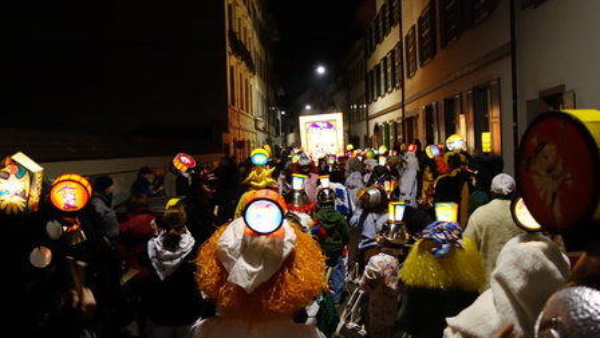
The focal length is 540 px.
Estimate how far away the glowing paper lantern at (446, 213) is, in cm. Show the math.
Endpoints: (434, 211), (458, 211)
Real span ≈ 14.6 cm
Span in the image = 458 - 434 = 24 px
Distance from the camera = focal length × real span / span in the image = 540 × 14.6 / 24 = 328.5 cm
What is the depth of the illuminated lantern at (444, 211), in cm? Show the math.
Endpoints: (434, 211), (458, 211)
Real span ≈ 14.6 cm
Span in the image = 458 - 434 = 24 px
Distance from the camera = focal length × real span / span in the image = 540 × 14.6 / 24 = 328.5 cm
